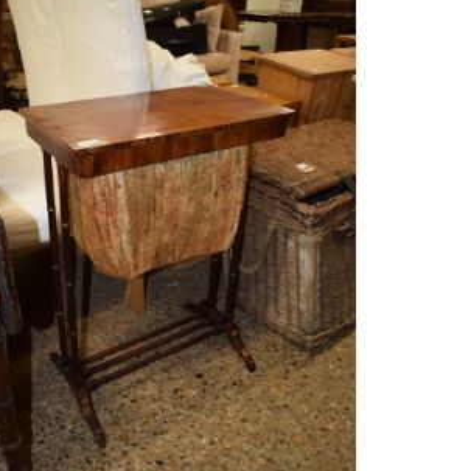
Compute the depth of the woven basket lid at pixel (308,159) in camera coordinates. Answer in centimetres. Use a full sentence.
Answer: The estimated depth of the woven basket lid at pixel (308,159) from the camera is 223.7 centimetres.
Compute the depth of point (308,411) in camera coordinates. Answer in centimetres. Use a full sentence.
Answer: The estimated depth of point (308,411) from the camera is 199.4 centimetres.
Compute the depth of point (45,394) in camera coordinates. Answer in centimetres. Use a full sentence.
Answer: The estimated depth of point (45,394) from the camera is 204.5 centimetres.
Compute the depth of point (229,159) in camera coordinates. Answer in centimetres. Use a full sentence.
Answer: The estimated depth of point (229,159) from the camera is 183.3 centimetres.
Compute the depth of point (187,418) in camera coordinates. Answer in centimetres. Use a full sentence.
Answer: The estimated depth of point (187,418) from the camera is 196.7 centimetres.
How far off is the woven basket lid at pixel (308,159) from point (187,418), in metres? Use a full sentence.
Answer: Between point (187,418) and the woven basket lid at pixel (308,159), the distance is 0.876 metres.
